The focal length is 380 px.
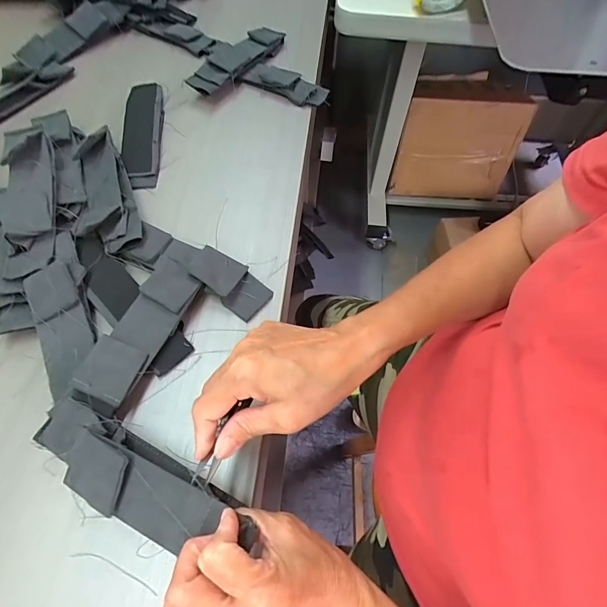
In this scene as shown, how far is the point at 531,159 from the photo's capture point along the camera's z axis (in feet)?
4.576

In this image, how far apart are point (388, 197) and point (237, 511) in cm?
118.2

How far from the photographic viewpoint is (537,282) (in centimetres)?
23.8

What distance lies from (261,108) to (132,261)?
0.299 m

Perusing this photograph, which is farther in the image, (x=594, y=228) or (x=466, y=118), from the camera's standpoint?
(x=466, y=118)

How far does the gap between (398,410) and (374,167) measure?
979 mm

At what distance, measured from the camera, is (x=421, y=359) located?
1.265 feet

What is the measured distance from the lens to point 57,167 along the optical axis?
1.489ft

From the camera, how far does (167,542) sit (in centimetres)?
25.7

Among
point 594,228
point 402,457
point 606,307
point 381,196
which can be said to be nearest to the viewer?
point 606,307

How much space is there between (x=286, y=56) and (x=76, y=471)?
64.6 centimetres

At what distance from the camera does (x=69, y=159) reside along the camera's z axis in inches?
18.19

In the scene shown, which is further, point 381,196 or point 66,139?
point 381,196

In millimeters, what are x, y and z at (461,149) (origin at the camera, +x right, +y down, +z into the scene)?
(479, -466, 1138)

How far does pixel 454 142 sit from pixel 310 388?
1.119 metres

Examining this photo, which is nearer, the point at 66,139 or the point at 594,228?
the point at 594,228

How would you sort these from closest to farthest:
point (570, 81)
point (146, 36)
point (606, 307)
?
point (606, 307) < point (570, 81) < point (146, 36)

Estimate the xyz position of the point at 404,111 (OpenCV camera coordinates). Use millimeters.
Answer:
(271, -513, 1005)

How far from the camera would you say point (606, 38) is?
58.9 cm

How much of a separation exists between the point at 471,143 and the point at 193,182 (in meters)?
0.956

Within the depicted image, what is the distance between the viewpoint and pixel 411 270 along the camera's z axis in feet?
4.398

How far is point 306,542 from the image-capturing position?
0.801 feet

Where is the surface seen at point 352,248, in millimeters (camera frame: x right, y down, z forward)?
(165, -184, 1264)
